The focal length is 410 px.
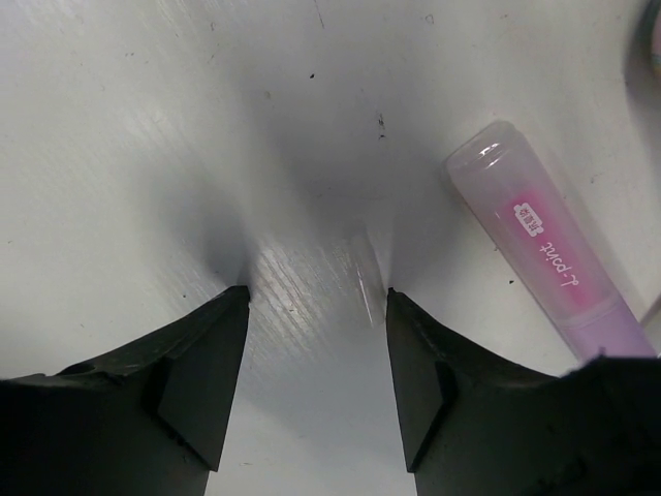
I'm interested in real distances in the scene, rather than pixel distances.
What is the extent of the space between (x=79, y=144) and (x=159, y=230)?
0.113ft

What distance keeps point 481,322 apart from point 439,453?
3.64 inches

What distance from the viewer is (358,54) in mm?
110

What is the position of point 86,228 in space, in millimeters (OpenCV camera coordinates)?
(-81, -8, 134)

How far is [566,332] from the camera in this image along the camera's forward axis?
148mm

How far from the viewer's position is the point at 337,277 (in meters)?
0.147

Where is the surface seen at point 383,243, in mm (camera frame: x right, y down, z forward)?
(18, -3, 141)

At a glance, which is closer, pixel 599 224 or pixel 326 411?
pixel 599 224

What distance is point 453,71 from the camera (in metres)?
0.114

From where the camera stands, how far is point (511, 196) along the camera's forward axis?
0.393 feet

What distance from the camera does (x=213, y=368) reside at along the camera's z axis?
10.9 cm

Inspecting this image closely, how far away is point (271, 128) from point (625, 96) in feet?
0.345

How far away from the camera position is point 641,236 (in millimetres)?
143

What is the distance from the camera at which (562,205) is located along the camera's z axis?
0.126 m

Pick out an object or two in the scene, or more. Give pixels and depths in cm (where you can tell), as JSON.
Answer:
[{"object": "pink marker", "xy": [538, 242], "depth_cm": 12.6}, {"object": "small clear cap", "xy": [364, 280]}]

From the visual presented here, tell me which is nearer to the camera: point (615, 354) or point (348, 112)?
point (348, 112)

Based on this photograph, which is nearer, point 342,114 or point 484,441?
point 484,441

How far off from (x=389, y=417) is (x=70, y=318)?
0.141 metres
